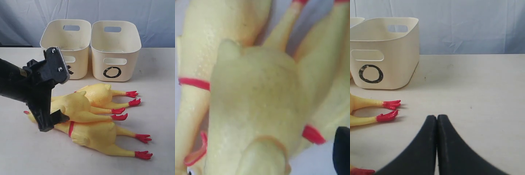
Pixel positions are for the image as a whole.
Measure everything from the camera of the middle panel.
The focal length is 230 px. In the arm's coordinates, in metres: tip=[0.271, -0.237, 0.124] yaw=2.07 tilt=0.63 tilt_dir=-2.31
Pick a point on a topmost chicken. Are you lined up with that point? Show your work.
Topmost chicken: at (255, 105)
Spot straight below the gripper: (253, 140)
Gap right in the picture: about 0.003 m
Gap up in the picture: about 0.021 m
Picture right, in the arm's axes = (cos(yaw), sin(yaw)) = (cos(2.07), sin(2.07)) = (-0.479, 0.878)
Picture up, in the arm's axes = (-sin(yaw), cos(yaw)) = (-0.878, -0.479)
Move = gap right * picture right + gap up * picture up = 0.003 * (-0.479, 0.878) + 0.021 * (-0.878, -0.479) = (-0.020, -0.007) m
New position = tip + move = (0.271, -0.237) + (-0.020, -0.007) = (0.251, -0.244) m
Length of the move = sqrt((-0.020)^2 + (-0.007)^2) = 0.021 m
Lined up (within 0.02 m)? 0.021 >= 0.02, so no
